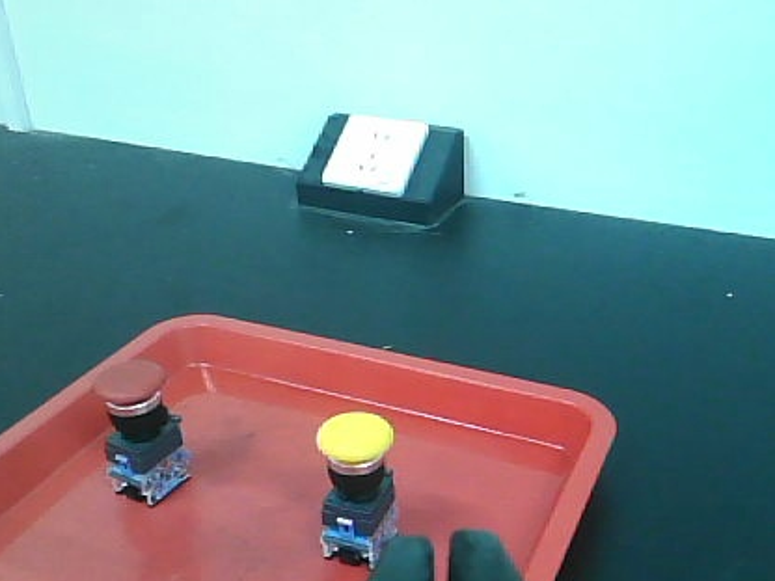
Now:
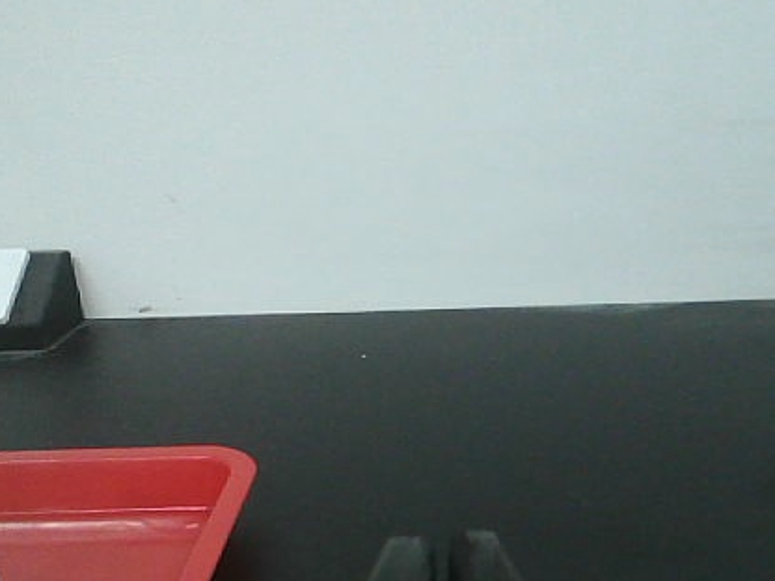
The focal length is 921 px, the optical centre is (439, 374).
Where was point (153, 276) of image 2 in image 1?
[534, 164]
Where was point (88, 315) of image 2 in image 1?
[468, 192]
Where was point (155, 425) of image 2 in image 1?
[523, 337]
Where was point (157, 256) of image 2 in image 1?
[542, 145]
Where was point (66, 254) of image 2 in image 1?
[459, 133]
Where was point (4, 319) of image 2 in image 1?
[400, 192]
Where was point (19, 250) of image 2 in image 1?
[420, 124]
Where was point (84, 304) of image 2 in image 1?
[466, 181]
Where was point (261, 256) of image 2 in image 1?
[644, 160]
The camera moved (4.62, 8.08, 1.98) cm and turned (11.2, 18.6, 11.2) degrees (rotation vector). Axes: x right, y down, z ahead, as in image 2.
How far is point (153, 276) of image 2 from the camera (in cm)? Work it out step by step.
In image 1: (534, 164)
Lens distortion: small
With the camera's turn undone = (534, 164) rotated by (-11.2, -18.6, -11.2) degrees = (208, 360)
Shift in y = 360 − 276 = 84 px
Pixels from centre = 360 − 374 = -14 px
Depth = (focal length × move down − pixels from centre × move ahead) / shift = (921 × 8.08 − (-14) × 1.98) / 84 = (7441.68 − (-27.72)) / 84 = 7469.4 / 84 = 88.9 cm
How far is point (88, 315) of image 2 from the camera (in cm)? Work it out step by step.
In image 1: (468, 192)
Lens distortion: small
With the camera's turn undone = (468, 192) rotated by (-11.2, -18.6, -11.2) degrees = (145, 398)
Shift in y = 398 − 315 = 83 px
Pixels from centre = 398 − 374 = 24 px
Depth = (focal length × move down − pixels from centre × move ahead) / shift = (921 × 8.08 − 24 × 1.98) / 83 = (7441.68 − 47.52) / 83 = 7394.16 / 83 = 89.1 cm
